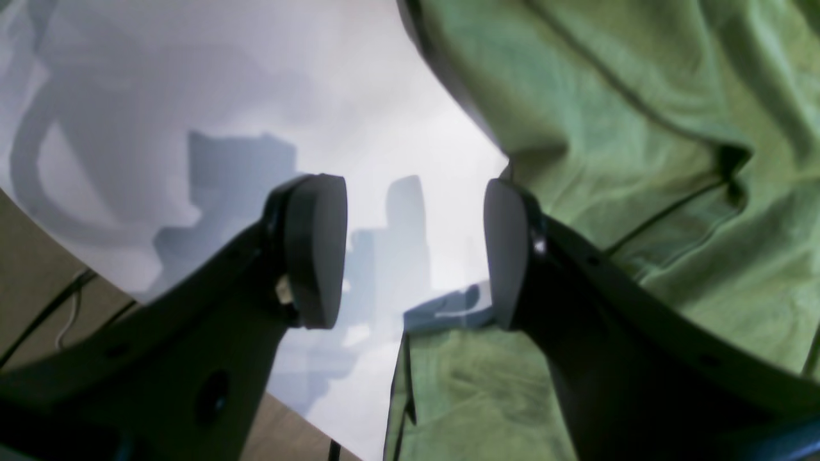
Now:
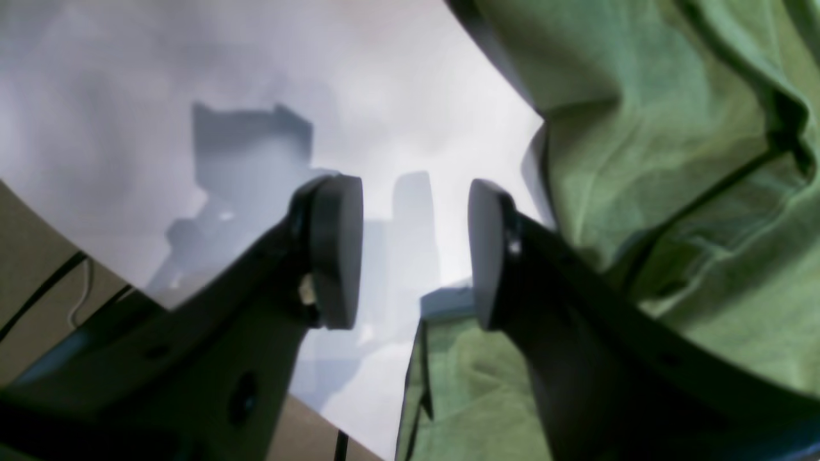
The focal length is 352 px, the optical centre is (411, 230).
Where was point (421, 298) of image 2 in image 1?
[404, 313]
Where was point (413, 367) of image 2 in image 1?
[398, 377]
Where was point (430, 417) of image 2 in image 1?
[414, 423]
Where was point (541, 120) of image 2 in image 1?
[506, 160]
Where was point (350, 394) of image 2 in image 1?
[341, 406]
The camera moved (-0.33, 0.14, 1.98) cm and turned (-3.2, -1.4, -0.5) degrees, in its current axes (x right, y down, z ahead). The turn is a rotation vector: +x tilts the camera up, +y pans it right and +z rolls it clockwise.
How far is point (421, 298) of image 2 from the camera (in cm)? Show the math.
Match in image 1: (404, 313)
Lens distortion: small
Without the rotation = (404, 313) rotated by (3.2, 1.4, 0.5) degrees = (412, 292)
Parallax in x = 412 − 421 = -9 px, too small to triangulate
Depth by eye ≈ 16.7 cm
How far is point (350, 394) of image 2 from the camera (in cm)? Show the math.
Match in image 1: (341, 406)
Lens distortion: small
Without the rotation = (341, 406) rotated by (3.2, 1.4, 0.5) degrees = (350, 381)
Parallax in y = 381 − 394 = -13 px
Pixels from centre = 381 − 230 = 151 px
Depth = (focal length × move down − pixels from centre × move ahead) ÷ parallax = (352 × 0.14 − 151 × 1.98) ÷ (-13) = (49.28 − 298.98) ÷ (-13) = -249.7 ÷ (-13) = 19.2 cm
